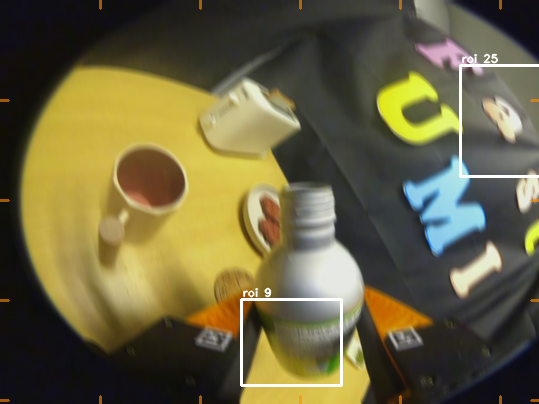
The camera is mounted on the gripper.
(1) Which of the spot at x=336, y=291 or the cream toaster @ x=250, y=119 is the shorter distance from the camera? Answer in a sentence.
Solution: Of the two, the spot at x=336, y=291 and the cream toaster @ x=250, y=119, the one nearest the camera is the spot at x=336, y=291.
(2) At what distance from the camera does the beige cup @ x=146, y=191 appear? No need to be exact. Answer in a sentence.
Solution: The estimated depth of the beige cup @ x=146, y=191 from the camera is 0.23 m.
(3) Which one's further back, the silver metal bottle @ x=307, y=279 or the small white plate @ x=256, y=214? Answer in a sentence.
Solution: Looking at the silver metal bottle @ x=307, y=279 and the small white plate @ x=256, y=214, the one further back is the small white plate.
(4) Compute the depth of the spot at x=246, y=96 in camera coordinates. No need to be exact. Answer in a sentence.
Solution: The spot at x=246, y=96 is at a depth of 0.36 m.
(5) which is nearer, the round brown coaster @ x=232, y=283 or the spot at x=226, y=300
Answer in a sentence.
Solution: When the round brown coaster @ x=232, y=283 and the spot at x=226, y=300 are compared by distance to the camera, the closer is the spot at x=226, y=300.
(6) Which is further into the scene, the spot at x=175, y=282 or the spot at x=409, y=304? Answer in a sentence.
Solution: Checking the spot at x=175, y=282 against the spot at x=409, y=304, the farther from the camera turns out to be the spot at x=409, y=304.
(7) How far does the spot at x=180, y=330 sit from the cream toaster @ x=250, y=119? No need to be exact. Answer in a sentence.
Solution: A string stretched from the cream toaster @ x=250, y=119 to the spot at x=180, y=330 would measure 0.42 m.
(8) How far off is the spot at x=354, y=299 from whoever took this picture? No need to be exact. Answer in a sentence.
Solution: The camera is separated from the spot at x=354, y=299 by 0.08 m.
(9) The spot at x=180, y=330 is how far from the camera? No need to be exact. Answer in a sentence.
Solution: From the lens, the spot at x=180, y=330 is about 0.07 m away.
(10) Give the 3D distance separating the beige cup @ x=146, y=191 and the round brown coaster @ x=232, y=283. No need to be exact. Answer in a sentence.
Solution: Taking depth into account, the beige cup @ x=146, y=191 and the round brown coaster @ x=232, y=283 are 0.18 m apart.
